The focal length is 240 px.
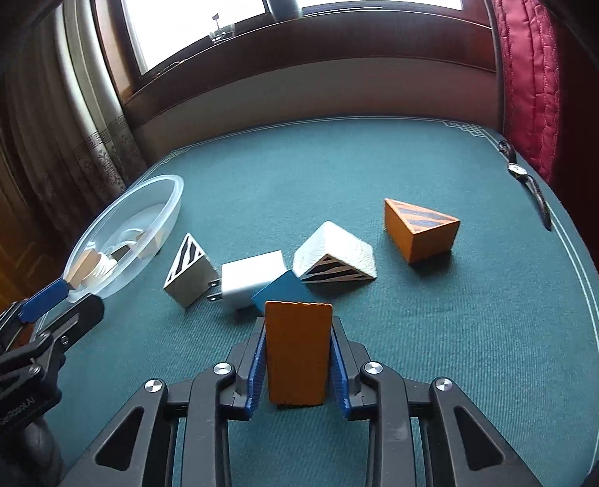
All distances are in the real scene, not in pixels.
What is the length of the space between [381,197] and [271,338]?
0.540 ft

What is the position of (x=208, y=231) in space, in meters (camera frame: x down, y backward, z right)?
(-0.013, -0.229, -0.093)

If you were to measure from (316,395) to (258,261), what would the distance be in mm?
90

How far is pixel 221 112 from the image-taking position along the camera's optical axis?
1.660ft

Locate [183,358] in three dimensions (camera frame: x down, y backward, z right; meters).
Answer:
(0.078, -0.135, -0.081)

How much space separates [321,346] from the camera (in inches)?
3.91

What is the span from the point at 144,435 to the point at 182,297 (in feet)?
0.429

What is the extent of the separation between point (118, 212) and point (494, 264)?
48.4 centimetres

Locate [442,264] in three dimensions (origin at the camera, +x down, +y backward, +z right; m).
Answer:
(0.013, -0.144, 0.101)

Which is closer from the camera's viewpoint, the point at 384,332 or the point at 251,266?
the point at 384,332

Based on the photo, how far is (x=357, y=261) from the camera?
147 millimetres

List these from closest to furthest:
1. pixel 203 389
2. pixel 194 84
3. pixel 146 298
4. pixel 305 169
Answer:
1. pixel 203 389
2. pixel 146 298
3. pixel 305 169
4. pixel 194 84

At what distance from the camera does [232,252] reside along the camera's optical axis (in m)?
0.198

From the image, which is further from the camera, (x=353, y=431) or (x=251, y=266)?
(x=251, y=266)

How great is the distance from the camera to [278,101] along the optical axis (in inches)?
18.13

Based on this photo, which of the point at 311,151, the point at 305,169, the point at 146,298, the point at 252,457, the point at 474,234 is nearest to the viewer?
the point at 252,457

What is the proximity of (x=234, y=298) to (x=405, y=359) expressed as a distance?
10.8 centimetres

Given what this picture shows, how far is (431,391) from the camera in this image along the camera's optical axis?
0.195ft

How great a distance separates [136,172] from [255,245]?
0.741 m

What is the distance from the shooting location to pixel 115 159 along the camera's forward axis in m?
0.576

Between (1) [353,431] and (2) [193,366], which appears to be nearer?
(1) [353,431]

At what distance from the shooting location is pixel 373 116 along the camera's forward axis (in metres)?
0.381

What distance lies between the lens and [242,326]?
0.145 meters
